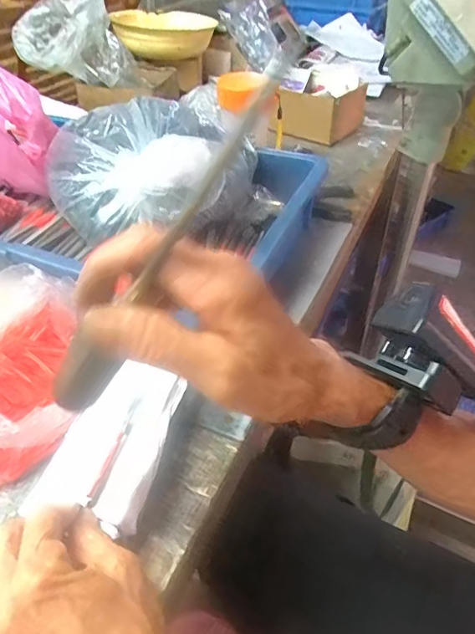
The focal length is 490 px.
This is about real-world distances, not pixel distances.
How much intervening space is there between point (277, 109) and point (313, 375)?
20.08 inches

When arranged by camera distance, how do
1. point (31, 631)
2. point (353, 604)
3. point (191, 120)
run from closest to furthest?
1. point (31, 631)
2. point (353, 604)
3. point (191, 120)

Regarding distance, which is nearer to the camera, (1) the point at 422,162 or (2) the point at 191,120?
(2) the point at 191,120

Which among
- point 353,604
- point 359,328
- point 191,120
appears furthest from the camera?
point 359,328

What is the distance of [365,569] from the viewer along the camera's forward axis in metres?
0.417

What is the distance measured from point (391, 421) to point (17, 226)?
17.18 inches

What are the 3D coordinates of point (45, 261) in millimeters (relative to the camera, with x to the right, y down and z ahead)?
(-168, -49, 427)

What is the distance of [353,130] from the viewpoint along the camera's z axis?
0.794 m

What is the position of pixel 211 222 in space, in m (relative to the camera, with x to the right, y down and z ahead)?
(-0.024, -0.087, 0.448)

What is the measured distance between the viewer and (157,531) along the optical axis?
32.7 centimetres

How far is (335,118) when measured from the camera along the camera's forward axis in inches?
29.79

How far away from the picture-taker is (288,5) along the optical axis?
1.452 metres

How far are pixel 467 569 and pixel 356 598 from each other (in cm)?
9.4

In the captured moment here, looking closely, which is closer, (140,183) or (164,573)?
(164,573)

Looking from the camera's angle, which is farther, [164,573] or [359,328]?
[359,328]

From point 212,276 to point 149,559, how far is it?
0.219m

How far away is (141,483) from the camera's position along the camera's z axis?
1.009 feet

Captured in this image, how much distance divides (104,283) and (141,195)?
251 millimetres

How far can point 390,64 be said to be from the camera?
0.601m

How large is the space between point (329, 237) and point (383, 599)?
1.221ft

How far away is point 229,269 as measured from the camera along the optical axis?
18.3 centimetres

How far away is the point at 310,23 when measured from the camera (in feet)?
4.419

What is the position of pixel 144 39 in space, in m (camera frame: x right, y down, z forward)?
(-0.167, -0.497, 0.878)
